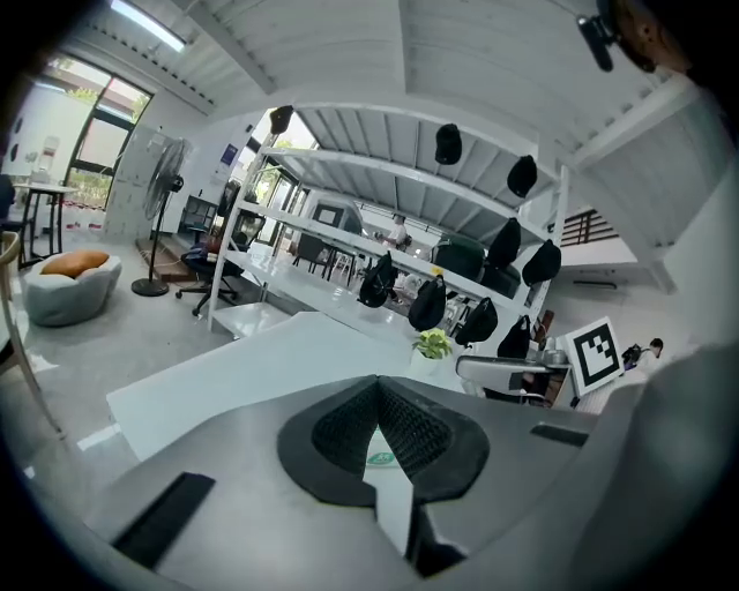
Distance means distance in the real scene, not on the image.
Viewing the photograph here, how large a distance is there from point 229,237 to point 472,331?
1.58 m

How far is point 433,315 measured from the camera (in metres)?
0.74

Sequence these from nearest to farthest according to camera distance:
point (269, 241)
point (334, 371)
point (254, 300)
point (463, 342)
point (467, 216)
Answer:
point (334, 371)
point (463, 342)
point (467, 216)
point (254, 300)
point (269, 241)

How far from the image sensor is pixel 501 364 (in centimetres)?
15.8

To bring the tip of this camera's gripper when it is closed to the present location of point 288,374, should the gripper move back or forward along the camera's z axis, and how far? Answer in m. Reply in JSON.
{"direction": "forward", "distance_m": 0.204}

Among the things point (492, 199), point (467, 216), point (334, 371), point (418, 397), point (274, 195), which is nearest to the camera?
point (418, 397)

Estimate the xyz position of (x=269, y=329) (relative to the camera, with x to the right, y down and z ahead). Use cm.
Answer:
(-28.4, 9.9, 43.2)

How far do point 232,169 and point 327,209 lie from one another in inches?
155.65

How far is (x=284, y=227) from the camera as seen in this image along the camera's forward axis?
1499 mm

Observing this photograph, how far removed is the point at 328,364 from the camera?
1.349 ft

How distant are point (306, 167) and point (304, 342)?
1253 mm

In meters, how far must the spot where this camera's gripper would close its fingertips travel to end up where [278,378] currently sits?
0.29

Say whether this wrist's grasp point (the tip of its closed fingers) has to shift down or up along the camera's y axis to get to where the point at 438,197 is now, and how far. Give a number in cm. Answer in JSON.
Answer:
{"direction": "up", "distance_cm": 61.2}

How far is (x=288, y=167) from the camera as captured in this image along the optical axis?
115.4 cm

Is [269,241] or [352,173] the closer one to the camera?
[352,173]

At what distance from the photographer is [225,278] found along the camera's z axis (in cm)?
159.1

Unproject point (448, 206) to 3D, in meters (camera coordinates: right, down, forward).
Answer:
(0.453, -0.528, 0.937)

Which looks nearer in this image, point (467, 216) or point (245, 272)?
point (467, 216)

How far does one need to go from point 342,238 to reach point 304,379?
68.8cm

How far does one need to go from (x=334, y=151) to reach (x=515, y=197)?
1669 mm

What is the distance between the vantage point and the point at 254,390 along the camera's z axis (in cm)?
23.8

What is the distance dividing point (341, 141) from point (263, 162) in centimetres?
437.9

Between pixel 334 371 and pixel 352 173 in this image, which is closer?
pixel 334 371

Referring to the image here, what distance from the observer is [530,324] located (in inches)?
27.55

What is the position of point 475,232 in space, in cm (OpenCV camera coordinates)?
(75.1, -45.1, 114.0)

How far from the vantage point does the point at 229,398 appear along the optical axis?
196 millimetres

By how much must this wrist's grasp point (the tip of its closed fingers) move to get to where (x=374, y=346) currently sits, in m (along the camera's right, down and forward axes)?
(-0.003, 0.141, 0.505)
